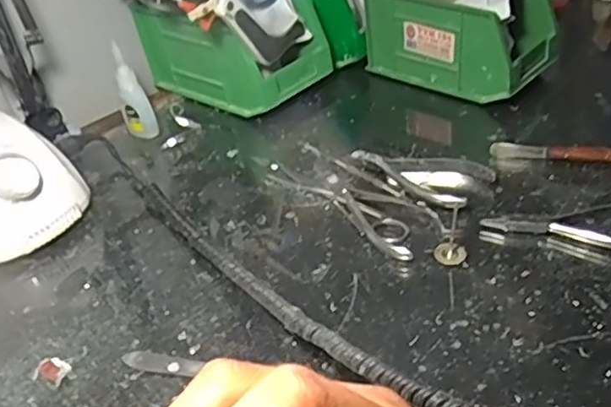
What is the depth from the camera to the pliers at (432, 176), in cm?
51.4
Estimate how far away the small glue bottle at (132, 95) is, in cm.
57.4
